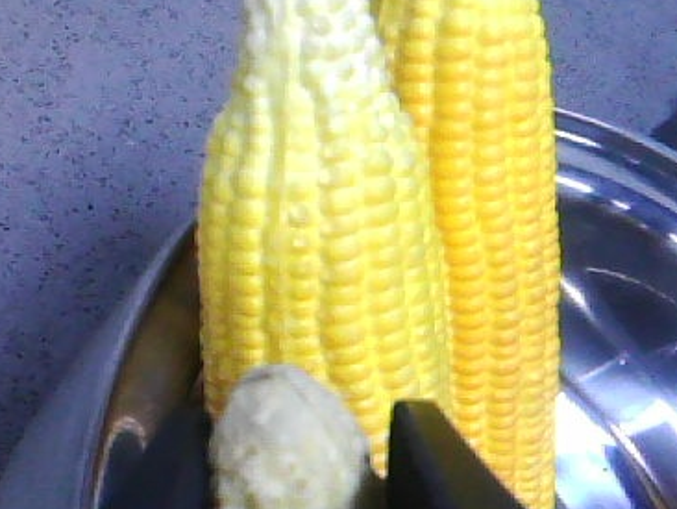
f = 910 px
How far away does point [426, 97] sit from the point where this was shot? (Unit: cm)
approx. 17 cm
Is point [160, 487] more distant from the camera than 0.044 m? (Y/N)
Y
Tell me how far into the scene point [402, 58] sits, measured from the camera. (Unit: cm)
approx. 17 cm
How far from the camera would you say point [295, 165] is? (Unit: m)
approx. 0.14 m
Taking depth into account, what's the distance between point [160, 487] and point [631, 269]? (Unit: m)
approx. 0.20 m
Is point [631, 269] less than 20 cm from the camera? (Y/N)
N
